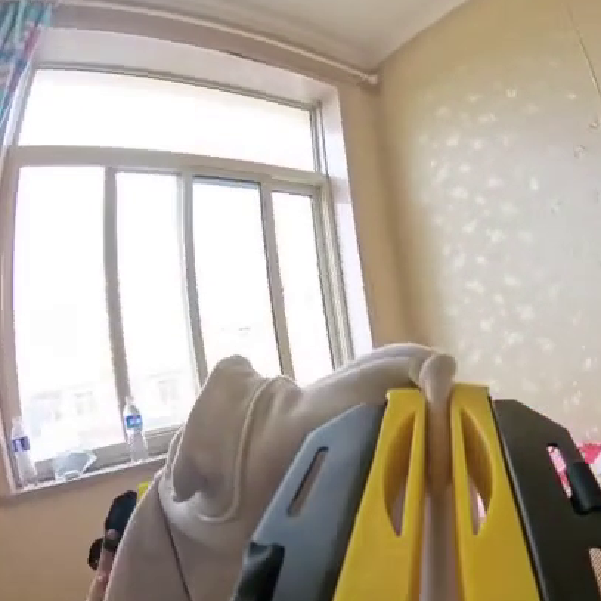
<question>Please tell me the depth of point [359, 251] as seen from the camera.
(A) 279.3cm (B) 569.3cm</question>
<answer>A</answer>
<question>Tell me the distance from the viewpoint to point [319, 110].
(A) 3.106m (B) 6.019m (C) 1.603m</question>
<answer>A</answer>
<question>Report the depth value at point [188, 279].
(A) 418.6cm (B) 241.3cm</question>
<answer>B</answer>
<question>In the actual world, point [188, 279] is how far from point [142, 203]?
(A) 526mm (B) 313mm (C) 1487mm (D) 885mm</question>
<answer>A</answer>
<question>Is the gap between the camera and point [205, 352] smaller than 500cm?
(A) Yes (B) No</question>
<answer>A</answer>
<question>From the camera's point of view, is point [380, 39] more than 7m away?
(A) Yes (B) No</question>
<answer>B</answer>
